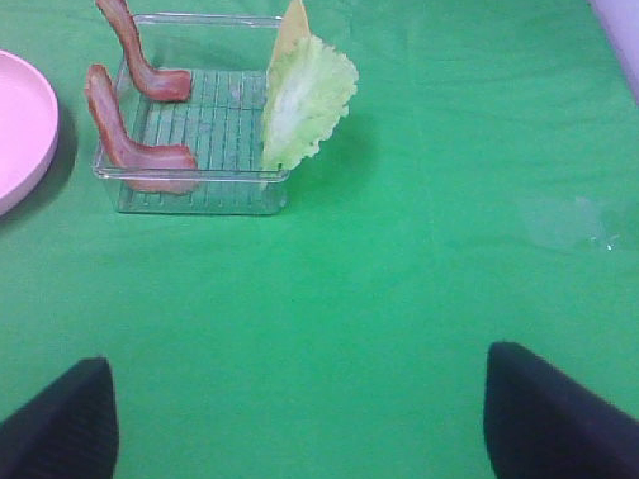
> Checking: how far is the spot at <6, 280> from my camera right now? Use inches.
I'd say 15.7 inches.
> Along the viewing direction, how far away is the spot at <8, 156>? Use inches.
About 17.9 inches.
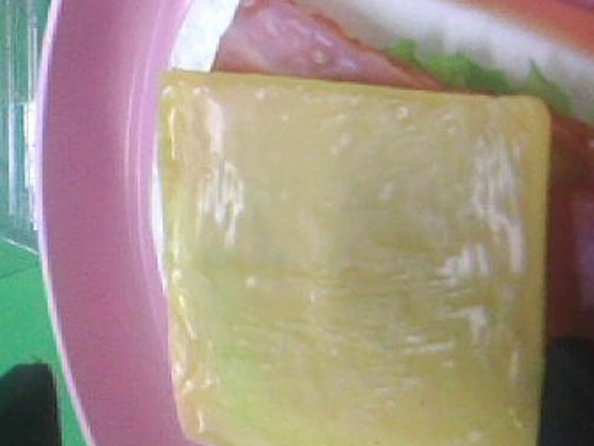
> Checking: how far is the spot at <114, 15> from my camera right now? Use inches.
I'd say 7.8 inches.
> Along the viewing direction, how far away is the spot at <543, 124>? Use inches.
About 4.6 inches.
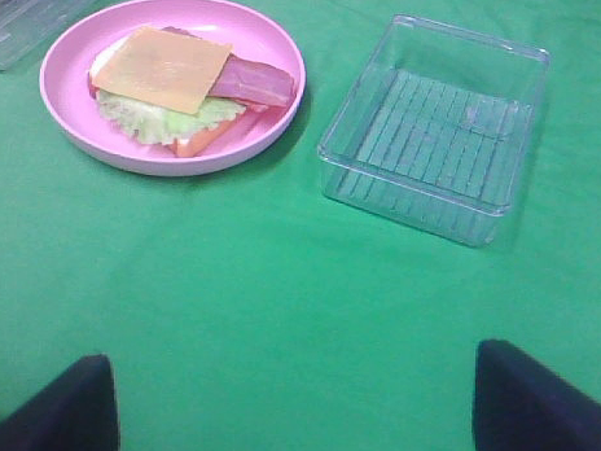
> Checking: how far is the plate at pixel <68, 104> from my camera right now? Use inches.
I'd say 19.1 inches.
> Along the viewing direction, how far away is the spot at <342, 394>? Use inches.
About 14.7 inches.
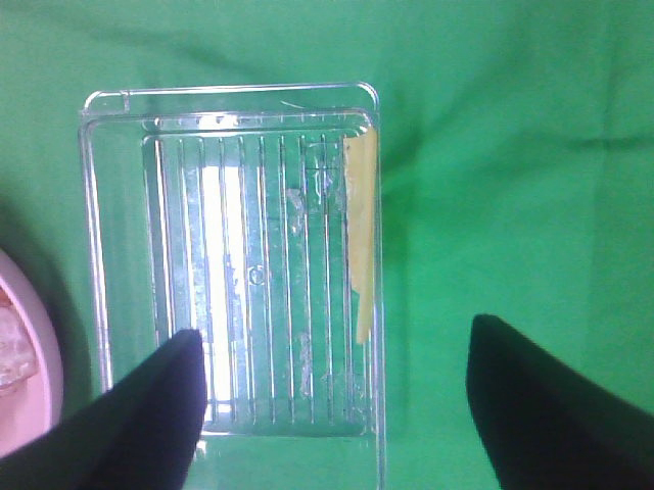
> Checking: how far is the cheese at pixel <360, 235> from my camera right now? Use inches.
I'd say 10.5 inches.
> Along the viewing direction, how far away is the spot at <208, 432>? Use inches.
About 11.6 inches.
